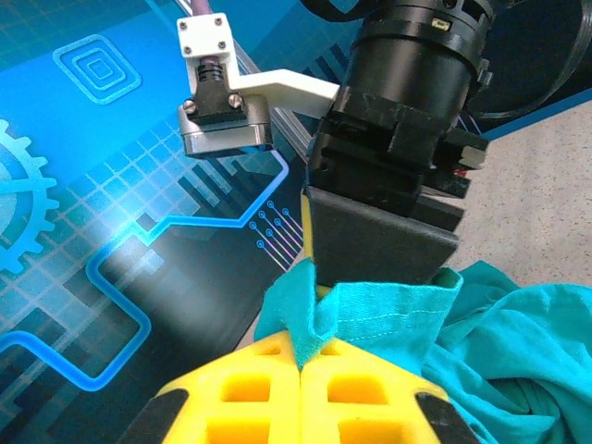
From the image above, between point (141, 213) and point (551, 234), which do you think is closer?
point (551, 234)

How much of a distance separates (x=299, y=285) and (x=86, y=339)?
56.0cm

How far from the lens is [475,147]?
13.0 cm

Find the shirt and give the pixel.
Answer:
(517, 352)

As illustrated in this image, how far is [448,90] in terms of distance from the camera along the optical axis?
5.72 inches

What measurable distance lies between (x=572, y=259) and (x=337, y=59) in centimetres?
56.8

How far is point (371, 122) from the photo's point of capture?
12.4 cm

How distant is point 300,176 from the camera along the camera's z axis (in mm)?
894

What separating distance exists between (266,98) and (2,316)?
21.02 inches

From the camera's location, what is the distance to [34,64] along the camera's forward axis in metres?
0.585

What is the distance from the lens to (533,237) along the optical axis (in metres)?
0.395

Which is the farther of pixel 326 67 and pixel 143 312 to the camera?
pixel 326 67

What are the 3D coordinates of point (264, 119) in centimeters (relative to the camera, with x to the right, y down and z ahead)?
(-1.4, -4.3, 15.3)

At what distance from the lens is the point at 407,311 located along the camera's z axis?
0.370ft

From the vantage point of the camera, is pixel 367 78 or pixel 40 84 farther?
pixel 40 84

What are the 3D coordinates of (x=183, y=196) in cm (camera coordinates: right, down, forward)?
(-21.5, -4.8, 69.0)

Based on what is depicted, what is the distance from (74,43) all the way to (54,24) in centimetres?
4.0

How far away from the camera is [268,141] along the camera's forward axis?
0.505ft
